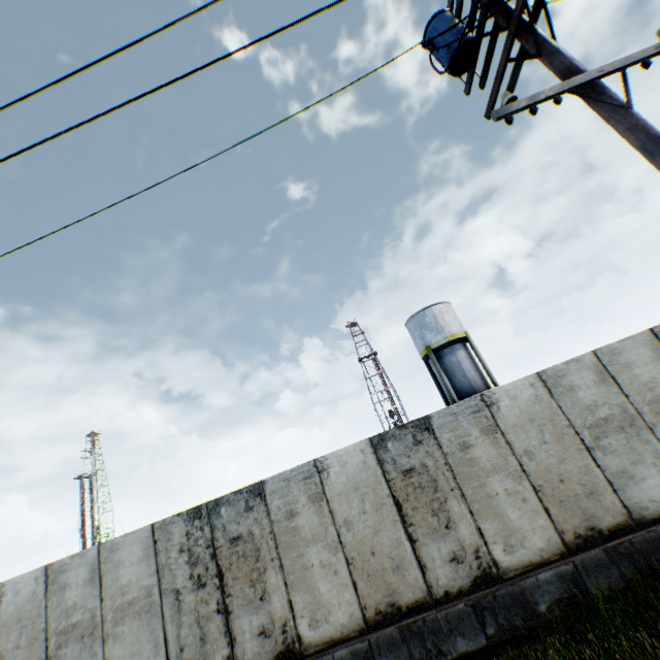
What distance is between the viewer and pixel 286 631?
589 centimetres

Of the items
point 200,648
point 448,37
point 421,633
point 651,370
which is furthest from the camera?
point 651,370

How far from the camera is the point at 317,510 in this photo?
6512 mm

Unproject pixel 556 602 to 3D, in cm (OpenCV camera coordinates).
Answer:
(371, 447, 541)

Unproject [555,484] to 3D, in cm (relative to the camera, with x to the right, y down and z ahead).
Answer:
(411, 281, 602)

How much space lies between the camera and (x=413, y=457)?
657 cm

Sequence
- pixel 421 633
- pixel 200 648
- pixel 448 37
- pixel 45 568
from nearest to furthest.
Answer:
1. pixel 448 37
2. pixel 421 633
3. pixel 200 648
4. pixel 45 568

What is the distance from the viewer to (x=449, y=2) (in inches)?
214

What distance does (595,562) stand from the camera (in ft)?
18.1

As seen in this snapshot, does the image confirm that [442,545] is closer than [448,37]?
No

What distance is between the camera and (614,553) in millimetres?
5512

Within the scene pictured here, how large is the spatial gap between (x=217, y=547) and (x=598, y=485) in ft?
23.8

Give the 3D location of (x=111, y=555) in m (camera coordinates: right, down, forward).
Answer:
(-4.52, 4.67, 6.84)

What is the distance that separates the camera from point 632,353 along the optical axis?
21.7ft

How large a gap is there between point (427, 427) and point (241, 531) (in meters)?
4.27

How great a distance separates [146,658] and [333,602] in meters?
3.64

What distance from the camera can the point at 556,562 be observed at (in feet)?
18.4

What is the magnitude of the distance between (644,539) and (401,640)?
439 centimetres

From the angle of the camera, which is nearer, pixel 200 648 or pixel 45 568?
pixel 200 648

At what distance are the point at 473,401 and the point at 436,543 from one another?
8.96 feet

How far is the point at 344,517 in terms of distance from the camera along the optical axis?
21.0ft

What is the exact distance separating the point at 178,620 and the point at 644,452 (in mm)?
9147

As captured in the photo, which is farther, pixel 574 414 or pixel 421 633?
pixel 574 414
